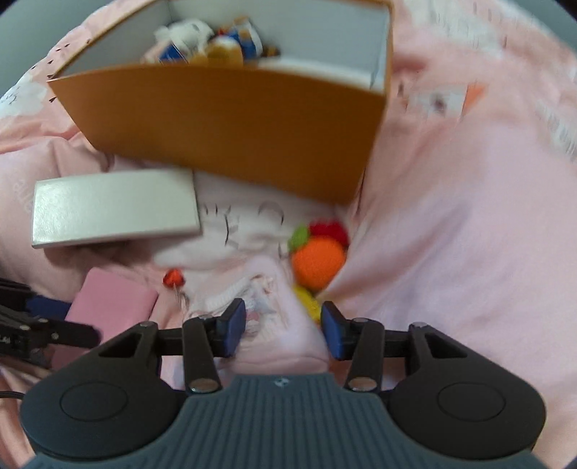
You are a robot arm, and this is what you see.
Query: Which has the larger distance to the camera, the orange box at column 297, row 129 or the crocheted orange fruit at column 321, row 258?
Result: crocheted orange fruit
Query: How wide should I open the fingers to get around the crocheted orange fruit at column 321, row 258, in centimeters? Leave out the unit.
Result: 4
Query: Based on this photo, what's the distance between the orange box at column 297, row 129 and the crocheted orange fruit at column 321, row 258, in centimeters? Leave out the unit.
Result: 9
